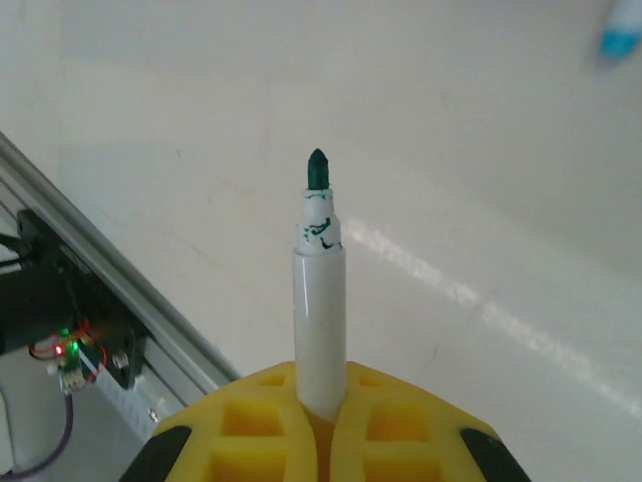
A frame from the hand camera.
Query: Report the depth value at the white-barrelled pen @ <319, 301>.
a: 66 mm b: 142 mm
Result: a
Query: Can you tell how far the spot at pixel <494, 218> is from the camera?
a: 240 mm b: 133 mm
Result: b
Query: I want to know how far the spot at pixel <193, 437> is from the camera.
a: 60 mm b: 90 mm c: 133 mm
Result: a
Query: Who is nearer to the camera, the spot at pixel <144, 383> or the spot at pixel <502, 410>?
a: the spot at pixel <502, 410> b: the spot at pixel <144, 383>
Result: a
Query: Give me the direct distance from the white-barrelled pen @ <319, 301> to the spot at pixel <494, 218>.
a: 92 mm b: 59 mm
Result: a
Query: What's the camera's distance to the spot at pixel <449, 340>?
a: 223 mm b: 104 mm c: 152 mm
Result: c
Query: Is it the spot at pixel <182, 182> or the spot at pixel <461, 160> that's closer to the camera?
a: the spot at pixel <182, 182> b: the spot at pixel <461, 160>
Result: b
